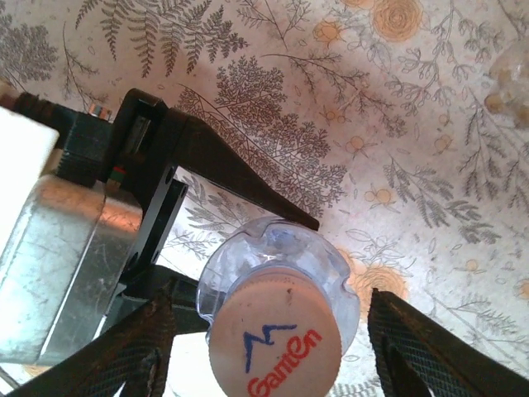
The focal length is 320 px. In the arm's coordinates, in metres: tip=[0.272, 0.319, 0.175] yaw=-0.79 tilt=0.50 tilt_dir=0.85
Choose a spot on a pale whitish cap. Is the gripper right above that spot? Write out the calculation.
Pale whitish cap: at (276, 339)
Spot straight below the gripper: (272, 309)
Error right in the image ≈ 0.001 m
Error up in the image ≈ -0.006 m
Image right, in the arm's axes = (cos(yaw), sin(yaw)) = (cos(-0.79), sin(-0.79)) = (0.704, -0.710)
Image up, in the arm's axes = (-sin(yaw), cos(yaw)) = (0.710, 0.704)
Move = error right × image right + error up × image up = 0.001 × (0.704, -0.710) + (-0.006) × (0.710, 0.704) = (-0.004, -0.005) m
New position = tip + move = (0.272, 0.319) + (-0.004, -0.005) = (0.268, 0.314) m
Length of the move = √((-0.004)² + (-0.005)²) = 0.006 m
Lined up (within 0.02 m)? 0.006 < 0.02, so yes
